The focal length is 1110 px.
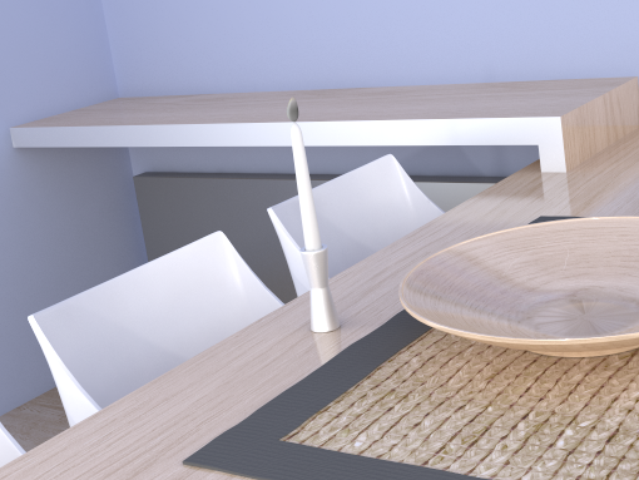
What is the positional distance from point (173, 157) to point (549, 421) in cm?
259

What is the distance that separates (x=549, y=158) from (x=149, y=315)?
95 cm

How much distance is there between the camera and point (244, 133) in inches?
113

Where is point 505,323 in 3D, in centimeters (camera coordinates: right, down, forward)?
(25, 11, 151)

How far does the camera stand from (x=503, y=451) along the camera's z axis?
1207 millimetres

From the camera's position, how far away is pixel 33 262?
3.52 m

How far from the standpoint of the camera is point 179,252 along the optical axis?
1.98m

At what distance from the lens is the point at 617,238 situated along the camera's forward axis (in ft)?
5.45

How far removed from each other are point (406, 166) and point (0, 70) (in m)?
1.27

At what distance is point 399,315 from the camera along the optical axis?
166 centimetres

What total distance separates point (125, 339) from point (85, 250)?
1.85 meters

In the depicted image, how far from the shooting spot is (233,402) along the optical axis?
1.45m

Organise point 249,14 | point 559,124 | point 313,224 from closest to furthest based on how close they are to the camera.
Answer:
point 313,224
point 559,124
point 249,14

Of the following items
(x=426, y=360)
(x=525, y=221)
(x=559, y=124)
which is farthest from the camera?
(x=559, y=124)

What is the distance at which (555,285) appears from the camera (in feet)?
5.30

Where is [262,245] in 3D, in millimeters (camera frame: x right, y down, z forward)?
(-176, 14, 3467)

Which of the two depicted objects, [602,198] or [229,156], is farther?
[229,156]

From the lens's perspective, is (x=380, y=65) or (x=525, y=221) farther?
(x=380, y=65)

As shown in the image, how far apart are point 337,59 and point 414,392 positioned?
6.34 ft

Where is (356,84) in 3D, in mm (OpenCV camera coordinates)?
(106, -447, 3172)

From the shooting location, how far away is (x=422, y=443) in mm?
1256

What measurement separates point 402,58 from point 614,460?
6.68 ft
